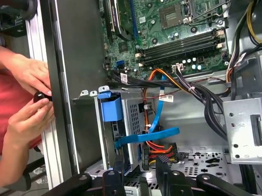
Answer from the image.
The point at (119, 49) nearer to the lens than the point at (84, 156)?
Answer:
no
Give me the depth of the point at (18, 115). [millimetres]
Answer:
403 mm
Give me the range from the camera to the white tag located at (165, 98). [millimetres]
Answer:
279 mm
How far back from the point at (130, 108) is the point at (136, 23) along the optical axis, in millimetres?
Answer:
109 mm
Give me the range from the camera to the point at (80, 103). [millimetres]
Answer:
269 mm
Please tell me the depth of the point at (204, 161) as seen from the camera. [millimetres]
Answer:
268 mm
